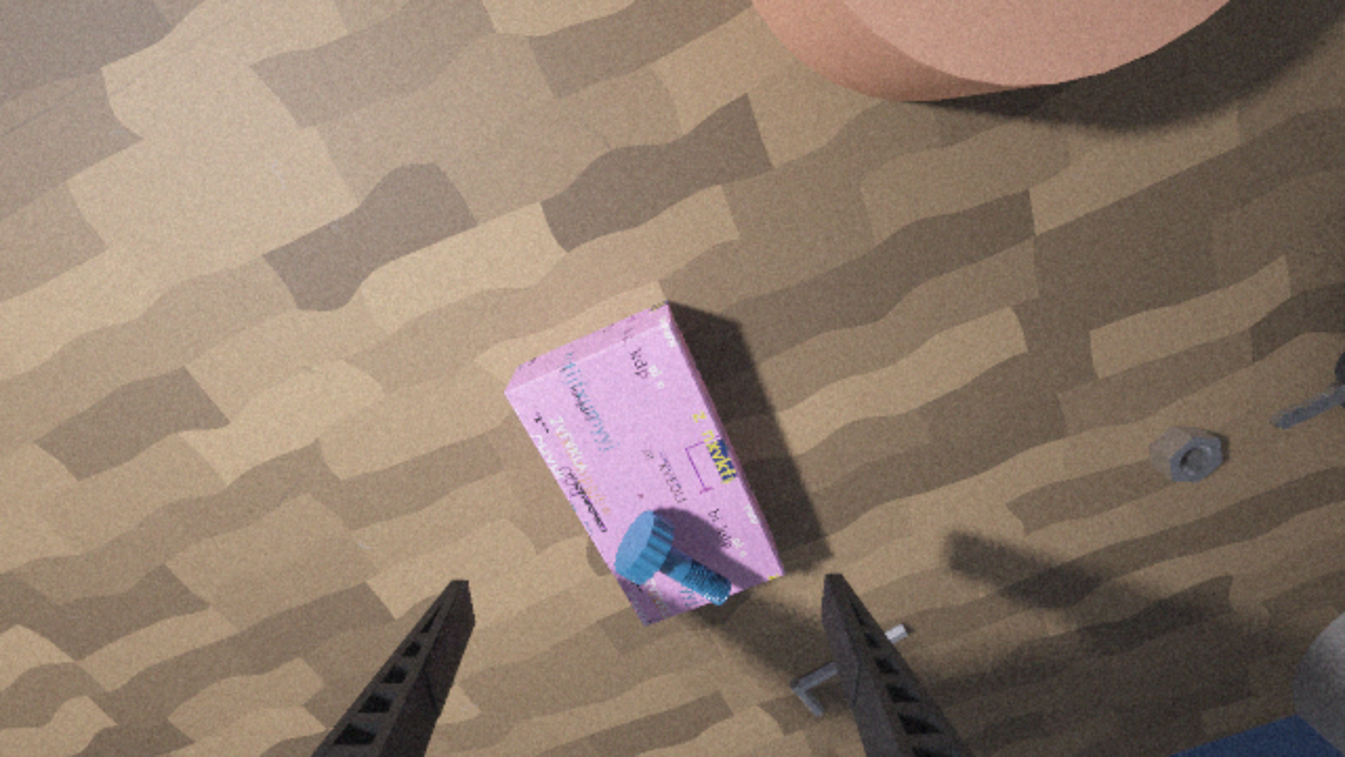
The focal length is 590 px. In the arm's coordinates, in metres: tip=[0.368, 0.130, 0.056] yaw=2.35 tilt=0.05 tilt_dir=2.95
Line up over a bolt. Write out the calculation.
Bolt: pixel (654, 554)
Spot straight below the gripper: (647, 576)
Error right in the image ≈ 0.002 m
Error up in the image ≈ 0.006 m
Image right, in the arm's axes = (cos(yaw), sin(yaw)) = (cos(2.35), sin(2.35)) = (-0.703, 0.711)
Image up, in the arm's axes = (-sin(yaw), cos(yaw)) = (-0.711, -0.703)
Move = error right × image right + error up × image up = 0.002 × (-0.703, 0.711) + 0.006 × (-0.711, -0.703) = (-0.006, -0.003) m
Goal = tip + move = (0.368, 0.130) + (-0.006, -0.003) = (0.362, 0.127) m
Distance to move = √((-0.006)² + (-0.003)²) = 0.007 m
Already lined up (within 0.02 m)? 0.007 < 0.02, so yes
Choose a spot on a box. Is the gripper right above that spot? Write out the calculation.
Box: pixel (646, 455)
Spot straight below the gripper: (647, 576)
Error right in the image ≈ 0.001 m
Error up in the image ≈ 0.025 m
Image right, in the arm's axes = (cos(yaw), sin(yaw)) = (cos(2.35), sin(2.35)) = (-0.703, 0.711)
Image up, in the arm's axes = (-sin(yaw), cos(yaw)) = (-0.711, -0.703)
Move = error right × image right + error up × image up = 0.001 × (-0.703, 0.711) + 0.025 × (-0.711, -0.703) = (-0.018, -0.017) m
Goal = tip + move = (0.368, 0.130) + (-0.018, -0.017) = (0.350, 0.113) m
Distance to move = √((-0.018)² + (-0.017)²) = 0.025 m
Lined up (within 0.02 m)? 0.025 ≥ 0.02, so no
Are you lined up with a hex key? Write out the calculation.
Hex key: pixel (829, 671)
Spot straight below the gripper: (647, 576)
Error right in the image ≈ 0.067 m
Error up in the image ≈ -0.079 m
Image right, in the arm's axes = (cos(yaw), sin(yaw)) = (cos(2.35), sin(2.35)) = (-0.703, 0.711)
Image up, in the arm's axes = (-sin(yaw), cos(yaw)) = (-0.711, -0.703)
Move = error right × image right + error up × image up = 0.067 × (-0.703, 0.711) + (-0.079) × (-0.711, -0.703) = (0.009, 0.103) m
Goal = tip + move = (0.368, 0.130) + (0.009, 0.103) = (0.377, 0.233) m
Distance to move = √(0.009² + 0.103²) = 0.103 m
Lined up (within 0.02 m)? 0.103 ≥ 0.02, so no
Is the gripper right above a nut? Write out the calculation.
Nut: pixel (1196, 457)
Spot straight below the gripper: (647, 576)
Error right in the image ≈ 0.182 m
Error up in the image ≈ 0.007 m
Image right, in the arm's axes = (cos(yaw), sin(yaw)) = (cos(2.35), sin(2.35)) = (-0.703, 0.711)
Image up, in the arm's axes = (-sin(yaw), cos(yaw)) = (-0.711, -0.703)
Move = error right × image right + error up × image up = 0.182 × (-0.703, 0.711) + 0.007 × (-0.711, -0.703) = (-0.133, 0.124) m
Goal = tip + move = (0.368, 0.130) + (-0.133, 0.124) = (0.235, 0.254) m
Distance to move = √((-0.133)² + 0.124²) = 0.182 m
Lined up (within 0.02 m)? 0.182 ≥ 0.02, so no
